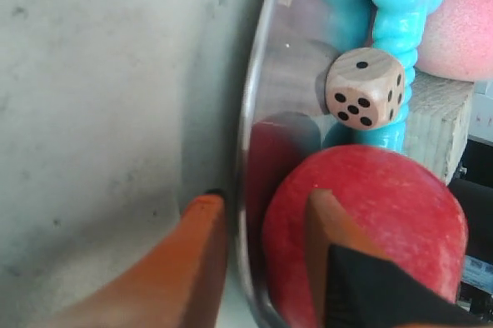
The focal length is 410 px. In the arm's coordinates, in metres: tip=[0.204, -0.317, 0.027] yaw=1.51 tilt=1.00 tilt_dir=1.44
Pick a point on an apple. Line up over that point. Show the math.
Apple: pixel (390, 203)
Spot straight below the gripper: (237, 205)
Gap right in the image ~ 0.037 m
Gap up in the image ~ -0.008 m
Image right, in the arm's axes = (cos(yaw), sin(yaw)) = (cos(1.51), sin(1.51)) = (0.061, 0.998)
Image up, in the arm's axes = (-sin(yaw), cos(yaw)) = (-0.998, 0.061)
Move = gap right * image right + gap up * image up = 0.037 * (0.061, 0.998) + (-0.008) * (-0.998, 0.061) = (0.010, 0.036) m
Target = tip + move = (0.204, -0.317) + (0.010, 0.036) = (0.214, -0.281) m
Length of the move = sqrt(0.010**2 + 0.036**2) = 0.037 m
Already lined up (within 0.02 m)? 0.037 >= 0.02, so no
